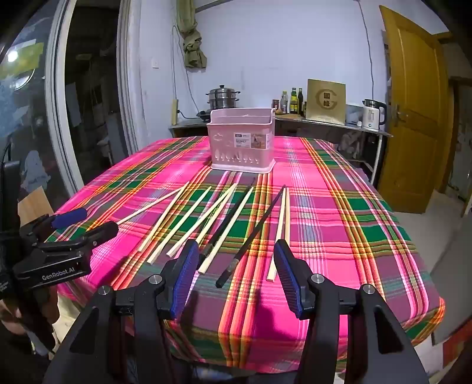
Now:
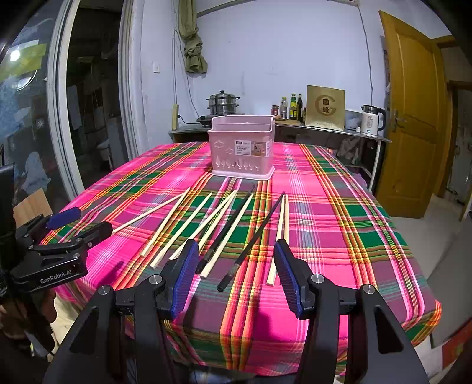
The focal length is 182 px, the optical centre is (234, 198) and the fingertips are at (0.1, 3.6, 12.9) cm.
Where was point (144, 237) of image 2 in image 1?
[142, 233]
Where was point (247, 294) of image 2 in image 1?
[246, 290]
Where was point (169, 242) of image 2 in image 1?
[167, 237]
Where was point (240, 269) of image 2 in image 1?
[240, 264]
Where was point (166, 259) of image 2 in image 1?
[164, 256]
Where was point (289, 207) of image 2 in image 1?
[290, 201]
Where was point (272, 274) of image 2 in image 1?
[272, 270]
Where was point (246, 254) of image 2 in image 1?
[246, 249]
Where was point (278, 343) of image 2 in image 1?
[278, 341]
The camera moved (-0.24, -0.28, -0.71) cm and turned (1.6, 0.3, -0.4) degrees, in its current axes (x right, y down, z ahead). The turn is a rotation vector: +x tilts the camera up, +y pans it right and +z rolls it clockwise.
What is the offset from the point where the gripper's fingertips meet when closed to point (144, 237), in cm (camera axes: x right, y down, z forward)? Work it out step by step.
In image 1: (142, 233)
Lens distortion: too large to triangulate
Depth ≈ 24.9 cm
Right of the camera ≈ -13.7 cm
Down from the camera ≈ 6.0 cm
From the fingertips = (right, down, depth) − fingertips = (-13.7, 6.0, 24.9) − (0.1, 3.6, 12.9) = (-13.8, 2.4, 12.0) cm
Between the fingers? no
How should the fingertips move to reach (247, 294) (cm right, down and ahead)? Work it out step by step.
In image 1: (246, 290)
Lens distortion: too large to triangulate
Depth ≈ 16.7 cm
Right of the camera ≈ 1.3 cm
Down from the camera ≈ 9.8 cm
From the fingertips = (right, down, depth) − fingertips = (1.3, 9.8, 16.7) − (0.1, 3.6, 12.9) = (1.2, 6.2, 3.8) cm
Between the fingers? no
